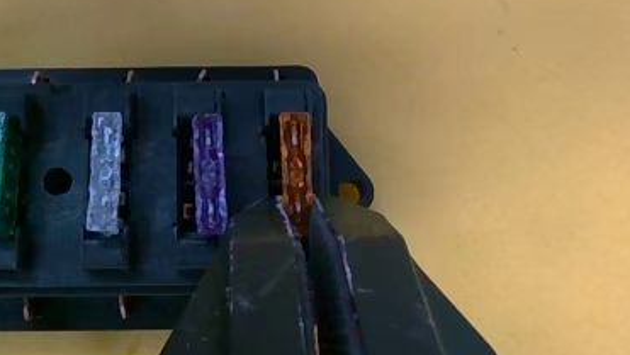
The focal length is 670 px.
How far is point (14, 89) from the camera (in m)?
0.112
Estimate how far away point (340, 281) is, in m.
0.073
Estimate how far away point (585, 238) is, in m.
0.130
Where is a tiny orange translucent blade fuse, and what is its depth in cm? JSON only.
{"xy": [298, 196], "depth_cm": 10.6}
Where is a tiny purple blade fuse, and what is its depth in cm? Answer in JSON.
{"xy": [208, 128], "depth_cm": 10.9}
